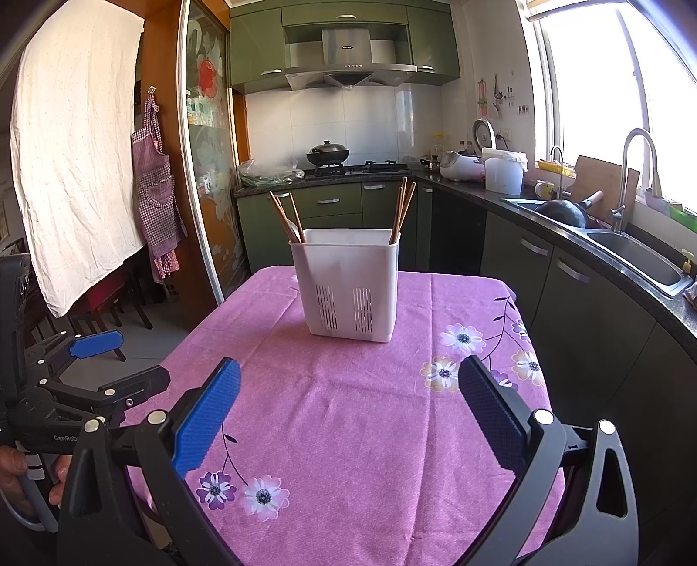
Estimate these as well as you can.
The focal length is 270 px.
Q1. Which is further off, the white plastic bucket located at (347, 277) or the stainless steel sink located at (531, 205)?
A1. Between the stainless steel sink located at (531, 205) and the white plastic bucket located at (347, 277), the one that lies farther from the camera is the stainless steel sink.

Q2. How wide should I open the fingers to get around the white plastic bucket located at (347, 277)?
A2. To fit around the white plastic bucket located at (347, 277), the fingers should spread 5.4 in.

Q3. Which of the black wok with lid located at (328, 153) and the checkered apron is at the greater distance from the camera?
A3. In terms of distance to the camera, between the black wok with lid located at (328, 153) and the checkered apron the larger belongs to the black wok with lid.

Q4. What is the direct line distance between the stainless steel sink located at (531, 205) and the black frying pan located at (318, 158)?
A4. The Euclidean distance from the stainless steel sink located at (531, 205) to the black frying pan located at (318, 158) measures 56.4 in.

